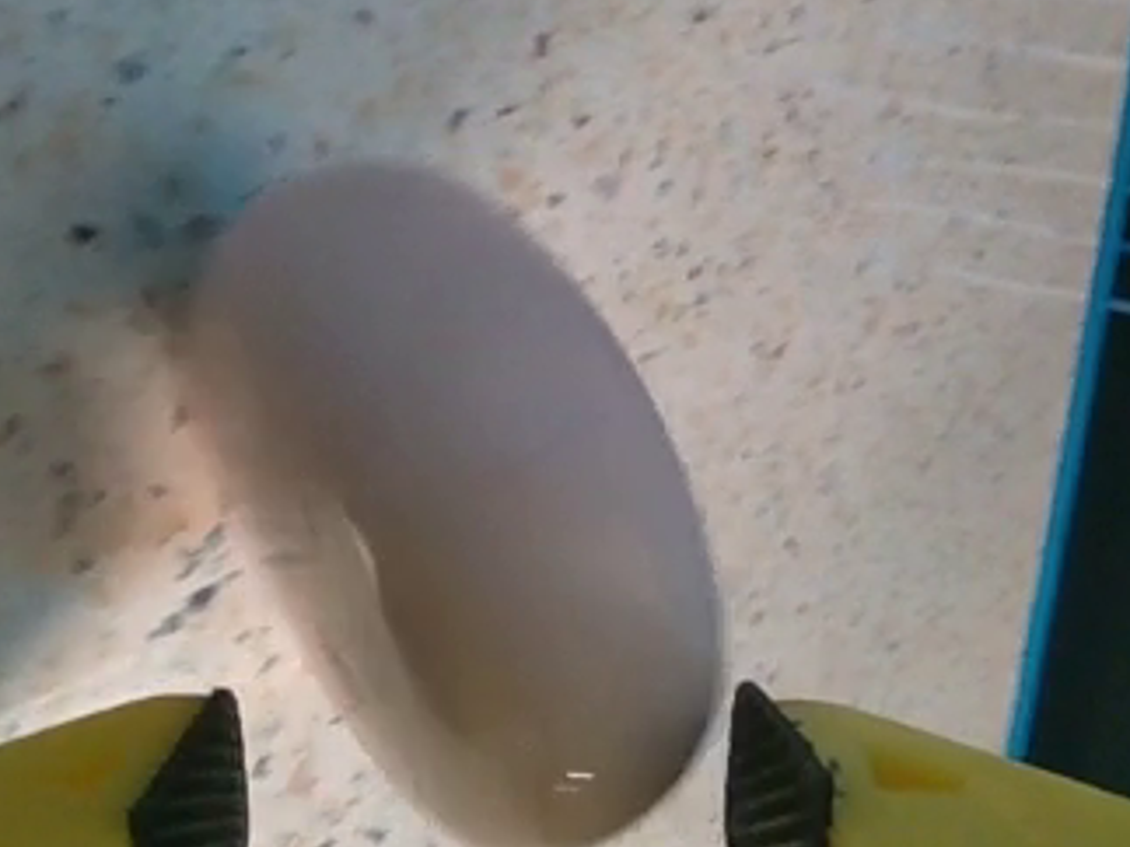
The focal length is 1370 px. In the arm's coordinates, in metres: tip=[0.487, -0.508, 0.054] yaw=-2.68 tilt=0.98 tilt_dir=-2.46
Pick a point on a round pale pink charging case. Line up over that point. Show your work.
Round pale pink charging case: at (456, 460)
Where the gripper would land: (487, 764)
Error right in the image ≈ 0.003 m
Error up in the image ≈ 0.020 m
Image right, in the arm's axes = (cos(yaw), sin(yaw)) = (cos(-2.68), sin(-2.68)) = (-0.895, -0.445)
Image up, in the arm's axes = (-sin(yaw), cos(yaw)) = (0.445, -0.895)
Move = error right × image right + error up × image up = 0.003 × (-0.895, -0.445) + 0.020 × (0.445, -0.895) = (0.006, -0.019) m
New position = tip + move = (0.487, -0.508) + (0.006, -0.019) = (0.493, -0.527) m
Distance to move = √(0.006² + (-0.019)²) = 0.01992 m
Already lined up (within 0.02 m)? 0.01992 < 0.02, so yes
